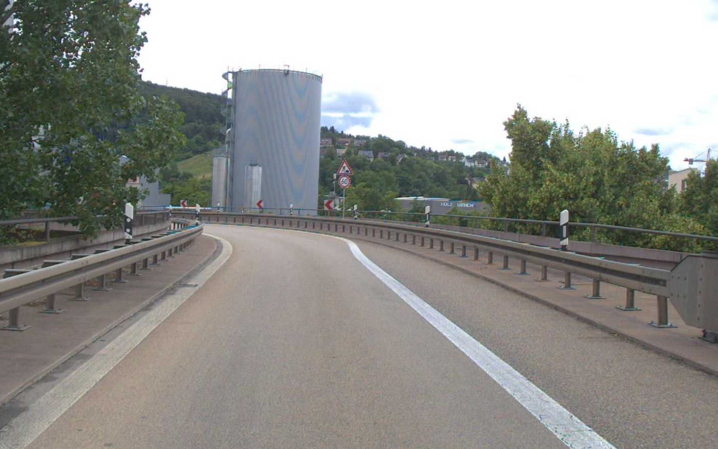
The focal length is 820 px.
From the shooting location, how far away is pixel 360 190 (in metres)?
40.6

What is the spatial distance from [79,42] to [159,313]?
8527 millimetres

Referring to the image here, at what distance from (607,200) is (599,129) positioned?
445cm

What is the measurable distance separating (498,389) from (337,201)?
1435 inches

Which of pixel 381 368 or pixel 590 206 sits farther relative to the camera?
pixel 590 206

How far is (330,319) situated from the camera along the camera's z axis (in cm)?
1083

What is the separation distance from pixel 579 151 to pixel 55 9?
21726 mm

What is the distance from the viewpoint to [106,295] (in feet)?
40.2

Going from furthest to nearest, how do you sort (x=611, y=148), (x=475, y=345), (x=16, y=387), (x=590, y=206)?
(x=611, y=148), (x=590, y=206), (x=475, y=345), (x=16, y=387)

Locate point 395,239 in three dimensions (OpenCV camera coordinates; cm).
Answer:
(150, 57, 3373)

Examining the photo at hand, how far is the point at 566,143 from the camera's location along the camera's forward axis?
96.8 feet

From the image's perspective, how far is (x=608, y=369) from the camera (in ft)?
25.9

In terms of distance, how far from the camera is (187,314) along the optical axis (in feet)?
36.0

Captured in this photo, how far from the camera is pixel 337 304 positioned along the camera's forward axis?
12.5 m

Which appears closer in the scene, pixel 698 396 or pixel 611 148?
pixel 698 396

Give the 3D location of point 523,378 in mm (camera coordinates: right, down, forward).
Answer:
(1464, 1312, 7412)

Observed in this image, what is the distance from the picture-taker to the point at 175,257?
2048cm

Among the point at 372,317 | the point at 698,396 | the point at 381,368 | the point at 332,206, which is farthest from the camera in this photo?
the point at 332,206

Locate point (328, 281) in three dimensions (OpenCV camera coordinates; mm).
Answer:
(-605, 1065, 16158)

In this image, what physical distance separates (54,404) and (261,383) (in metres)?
1.73

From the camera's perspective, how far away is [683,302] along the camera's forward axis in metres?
9.58

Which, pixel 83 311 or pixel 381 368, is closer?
pixel 381 368

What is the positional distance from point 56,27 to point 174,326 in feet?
21.8
